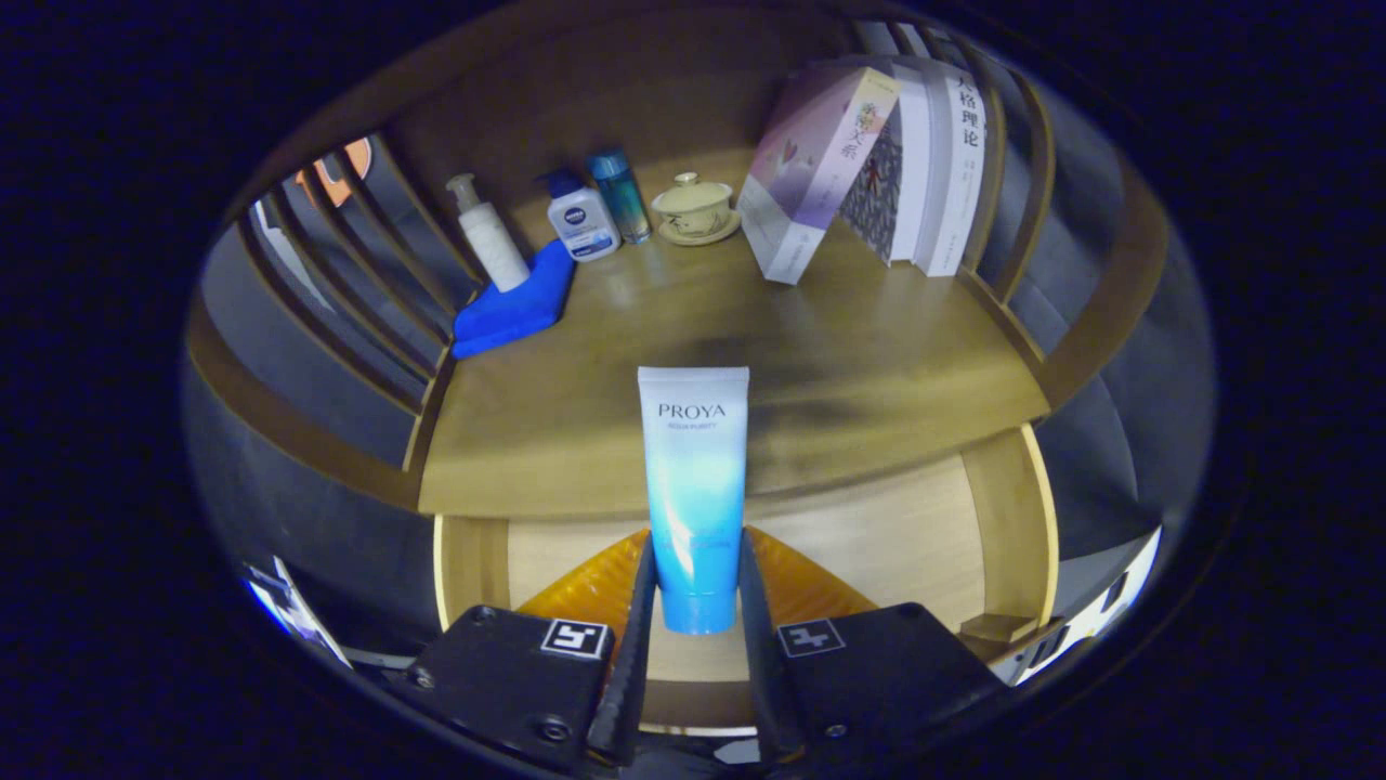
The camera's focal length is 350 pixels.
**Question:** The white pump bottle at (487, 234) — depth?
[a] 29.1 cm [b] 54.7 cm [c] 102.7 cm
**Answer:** [a]

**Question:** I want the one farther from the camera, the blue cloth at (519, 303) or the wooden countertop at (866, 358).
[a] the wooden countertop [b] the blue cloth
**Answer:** [b]

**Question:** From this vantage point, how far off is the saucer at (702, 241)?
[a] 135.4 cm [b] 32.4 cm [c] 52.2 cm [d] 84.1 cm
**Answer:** [b]

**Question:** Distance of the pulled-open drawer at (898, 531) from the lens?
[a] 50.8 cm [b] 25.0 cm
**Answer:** [b]

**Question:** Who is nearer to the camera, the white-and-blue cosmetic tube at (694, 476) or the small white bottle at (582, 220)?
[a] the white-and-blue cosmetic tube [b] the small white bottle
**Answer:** [a]

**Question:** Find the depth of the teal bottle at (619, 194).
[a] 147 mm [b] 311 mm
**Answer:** [b]

